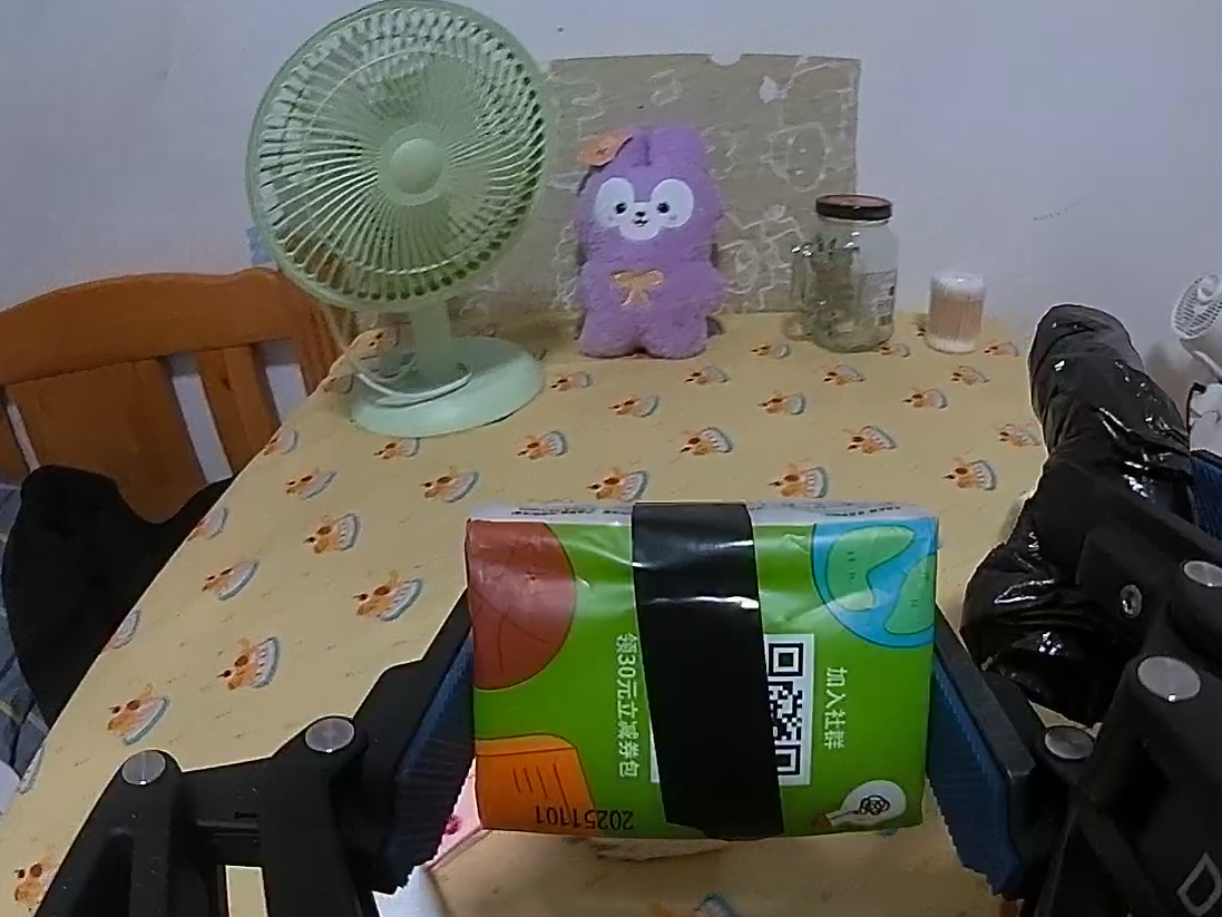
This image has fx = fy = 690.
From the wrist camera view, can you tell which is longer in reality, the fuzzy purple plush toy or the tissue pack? The fuzzy purple plush toy.
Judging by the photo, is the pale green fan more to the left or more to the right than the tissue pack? Left.
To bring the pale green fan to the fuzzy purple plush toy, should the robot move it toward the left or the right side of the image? Right.
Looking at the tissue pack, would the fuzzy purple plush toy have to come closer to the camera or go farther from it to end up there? Closer.
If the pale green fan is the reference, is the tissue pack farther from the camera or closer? Closer.
